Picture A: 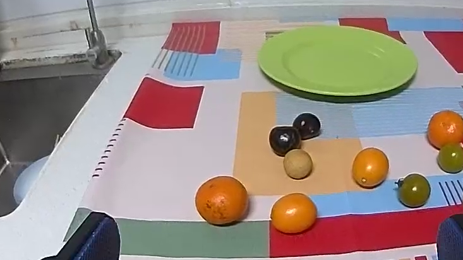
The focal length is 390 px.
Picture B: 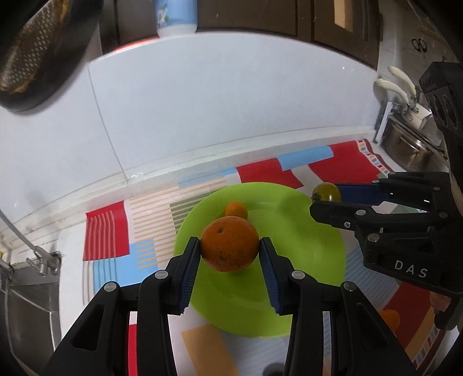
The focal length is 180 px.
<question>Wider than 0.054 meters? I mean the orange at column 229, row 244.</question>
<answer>No</answer>
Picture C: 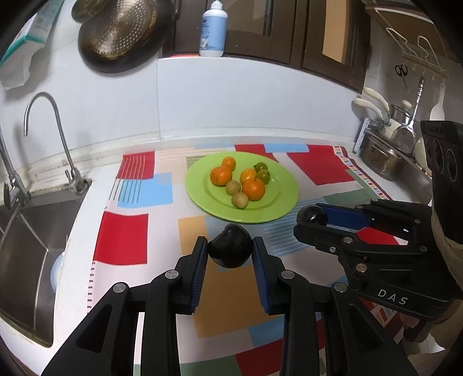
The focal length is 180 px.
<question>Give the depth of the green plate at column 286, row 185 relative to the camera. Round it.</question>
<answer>0.34 meters or so.</answer>
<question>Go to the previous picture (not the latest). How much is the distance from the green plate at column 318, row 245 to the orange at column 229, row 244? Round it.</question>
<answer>Just about 0.16 meters.</answer>
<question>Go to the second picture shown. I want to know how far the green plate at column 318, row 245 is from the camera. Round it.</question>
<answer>About 0.21 meters.</answer>
